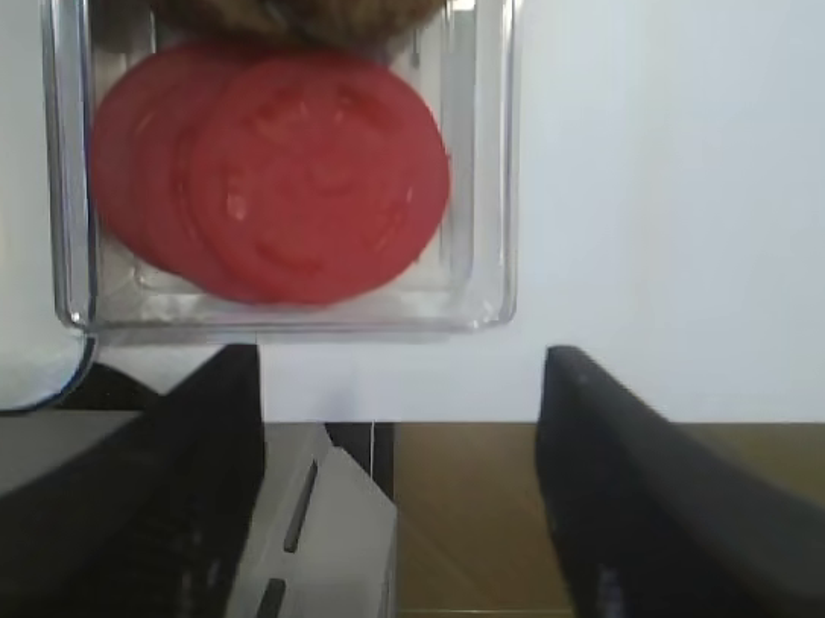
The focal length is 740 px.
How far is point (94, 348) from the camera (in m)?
0.236
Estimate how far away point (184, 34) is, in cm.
22.8
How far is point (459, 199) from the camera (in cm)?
26.1
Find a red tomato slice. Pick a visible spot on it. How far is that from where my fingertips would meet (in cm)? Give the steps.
Where the fingertips would meet: at (402, 400), depth ≈ 12.2 cm
Red tomato slice: at (321, 181), depth ≈ 23.3 cm
Forward = object depth - fingertip depth = 23.3 - 12.2 = 11.1 cm
Right of the fingertips ≈ -2.6 cm
Down from the fingertips ≈ -4.6 cm
Distance = √(forward² + right² + down²) = √(11.1² + (-2.6)² + (-4.6)²) = 12.3 cm
